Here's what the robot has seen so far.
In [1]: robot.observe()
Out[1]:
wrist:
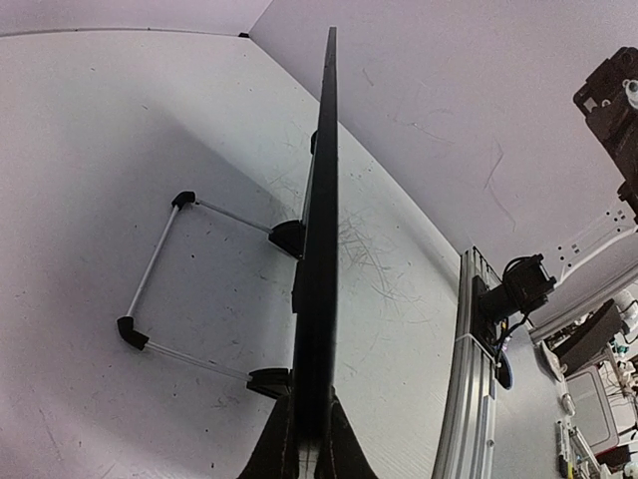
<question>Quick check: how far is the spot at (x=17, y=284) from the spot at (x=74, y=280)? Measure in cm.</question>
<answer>~4.3 cm.</answer>
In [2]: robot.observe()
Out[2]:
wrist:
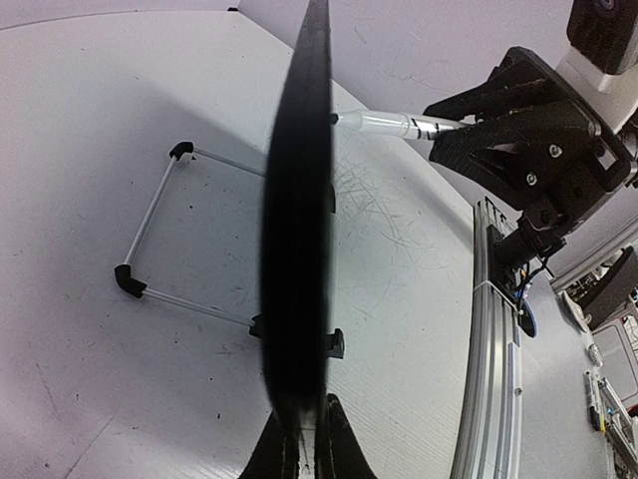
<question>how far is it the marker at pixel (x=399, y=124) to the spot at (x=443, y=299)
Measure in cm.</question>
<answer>~33.7 cm.</answer>
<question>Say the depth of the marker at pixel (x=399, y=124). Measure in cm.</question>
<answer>~11.9 cm.</answer>
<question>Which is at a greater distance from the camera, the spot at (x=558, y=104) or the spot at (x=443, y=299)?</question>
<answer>The spot at (x=443, y=299).</answer>
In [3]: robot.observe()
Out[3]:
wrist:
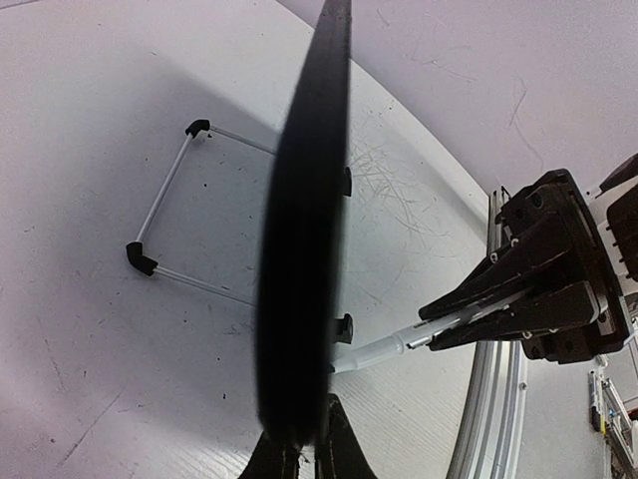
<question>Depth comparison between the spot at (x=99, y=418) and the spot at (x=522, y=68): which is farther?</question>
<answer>The spot at (x=522, y=68).</answer>
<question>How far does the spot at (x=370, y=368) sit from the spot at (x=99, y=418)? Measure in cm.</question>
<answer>~21.0 cm.</answer>
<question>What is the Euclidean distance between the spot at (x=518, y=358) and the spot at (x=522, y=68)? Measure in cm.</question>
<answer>~52.8 cm.</answer>
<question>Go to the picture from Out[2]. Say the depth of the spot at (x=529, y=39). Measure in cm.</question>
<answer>~49.4 cm.</answer>
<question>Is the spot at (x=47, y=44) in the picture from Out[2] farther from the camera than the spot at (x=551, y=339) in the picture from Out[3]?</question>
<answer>Yes.</answer>
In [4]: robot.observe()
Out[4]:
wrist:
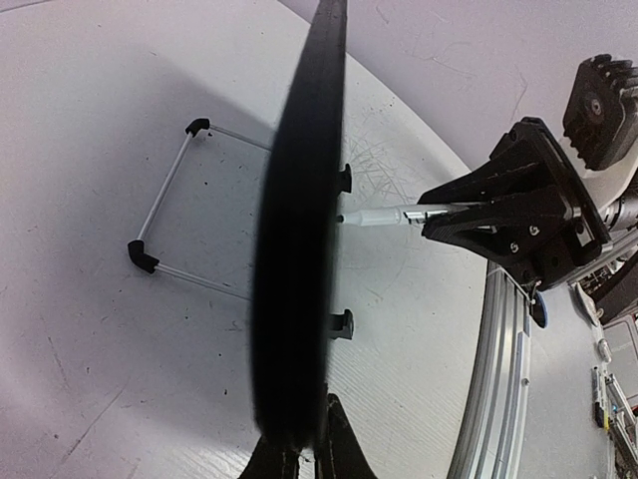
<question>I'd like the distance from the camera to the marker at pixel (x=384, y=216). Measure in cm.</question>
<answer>~15.7 cm.</answer>
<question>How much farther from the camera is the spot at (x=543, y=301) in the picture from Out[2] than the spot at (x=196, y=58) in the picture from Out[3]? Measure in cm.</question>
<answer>26.1 cm.</answer>
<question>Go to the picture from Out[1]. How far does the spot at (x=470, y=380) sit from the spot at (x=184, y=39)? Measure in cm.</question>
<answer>~71.7 cm.</answer>
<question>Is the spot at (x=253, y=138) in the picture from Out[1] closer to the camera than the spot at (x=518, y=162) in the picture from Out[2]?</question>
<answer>No.</answer>
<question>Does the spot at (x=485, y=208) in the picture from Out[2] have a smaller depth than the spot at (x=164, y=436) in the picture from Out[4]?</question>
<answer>No.</answer>
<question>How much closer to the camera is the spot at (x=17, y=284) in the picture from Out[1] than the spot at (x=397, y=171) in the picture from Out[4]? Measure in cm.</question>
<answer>29.7 cm.</answer>
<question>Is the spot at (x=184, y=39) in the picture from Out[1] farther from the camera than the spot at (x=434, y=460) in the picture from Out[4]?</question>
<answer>Yes.</answer>
